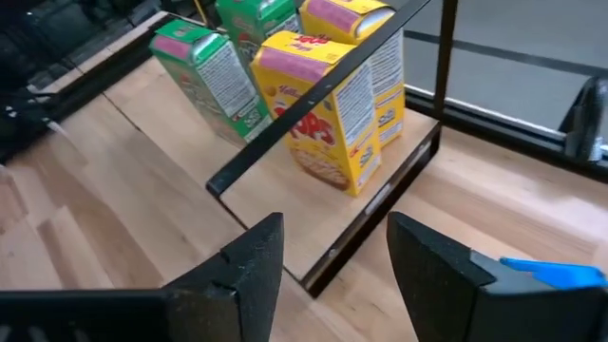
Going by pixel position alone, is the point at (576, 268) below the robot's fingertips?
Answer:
yes
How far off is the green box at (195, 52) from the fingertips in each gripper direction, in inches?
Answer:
left by 3.9 inches, up by 2.3 inches and forward by 6.3 inches
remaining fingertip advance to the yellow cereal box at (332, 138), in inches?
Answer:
4.5 inches
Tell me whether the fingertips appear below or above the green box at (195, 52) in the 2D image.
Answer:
below
